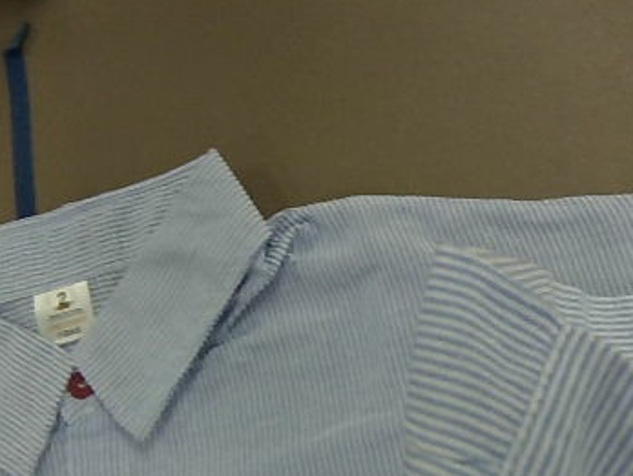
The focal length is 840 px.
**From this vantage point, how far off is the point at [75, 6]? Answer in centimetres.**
42.2 centimeters.

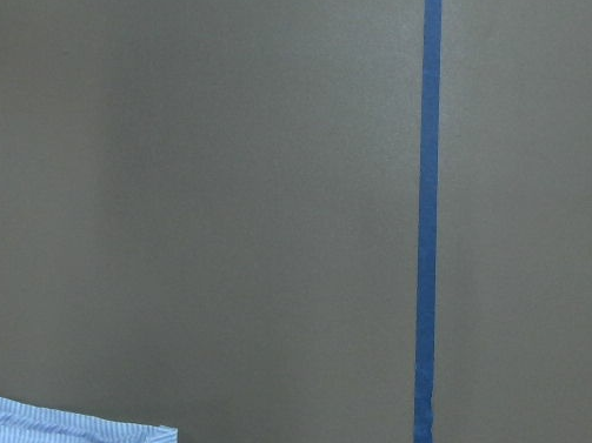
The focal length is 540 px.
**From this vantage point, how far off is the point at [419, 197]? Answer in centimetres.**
30.4 centimeters.

